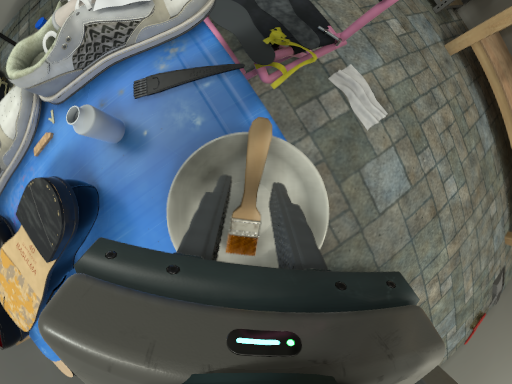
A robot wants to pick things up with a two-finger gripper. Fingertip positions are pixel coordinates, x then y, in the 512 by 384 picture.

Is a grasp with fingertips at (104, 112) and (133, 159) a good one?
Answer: No

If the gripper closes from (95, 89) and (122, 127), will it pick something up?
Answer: No

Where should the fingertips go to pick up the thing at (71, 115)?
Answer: [[83, 147], [102, 98]]

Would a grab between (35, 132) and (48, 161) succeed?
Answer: No

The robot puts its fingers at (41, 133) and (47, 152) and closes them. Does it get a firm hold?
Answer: Yes

